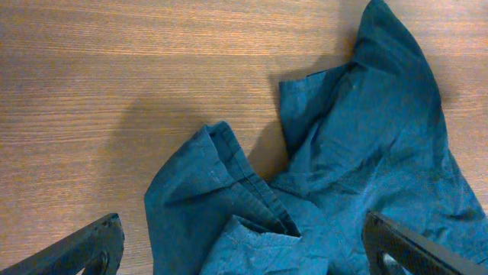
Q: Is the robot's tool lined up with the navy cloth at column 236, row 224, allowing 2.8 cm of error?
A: no
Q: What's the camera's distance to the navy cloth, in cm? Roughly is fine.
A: 18
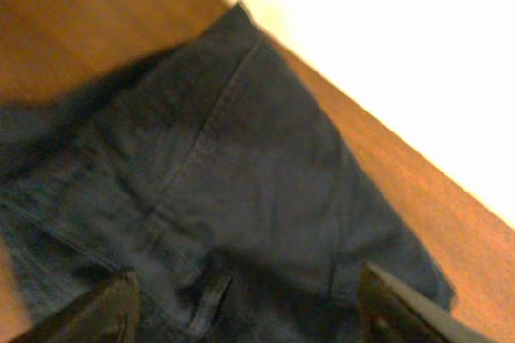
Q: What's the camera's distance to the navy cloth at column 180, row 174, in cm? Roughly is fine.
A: 26
